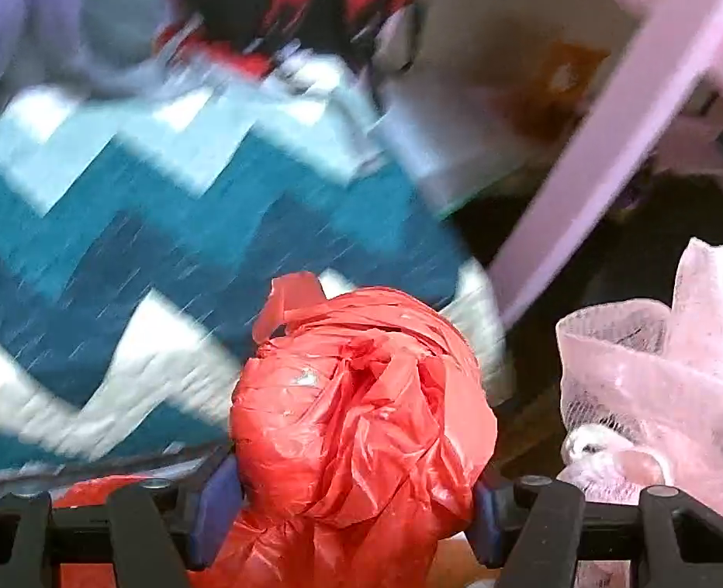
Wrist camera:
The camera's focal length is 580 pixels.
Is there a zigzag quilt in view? yes
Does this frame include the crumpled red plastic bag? yes
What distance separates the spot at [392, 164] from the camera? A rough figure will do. 61 centimeters
